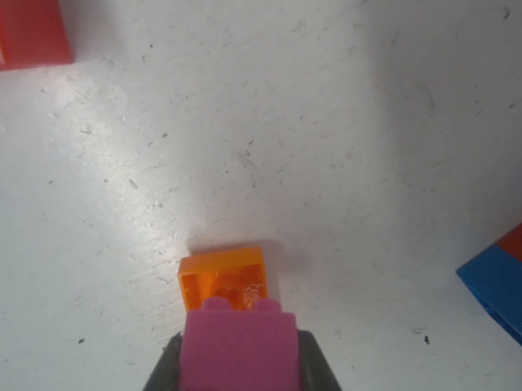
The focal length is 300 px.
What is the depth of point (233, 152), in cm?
10.6
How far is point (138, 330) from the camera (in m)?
0.131
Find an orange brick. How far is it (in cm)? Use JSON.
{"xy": [222, 275], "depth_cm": 11.2}
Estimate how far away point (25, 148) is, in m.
0.102
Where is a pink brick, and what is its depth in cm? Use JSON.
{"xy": [237, 361], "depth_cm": 7.7}
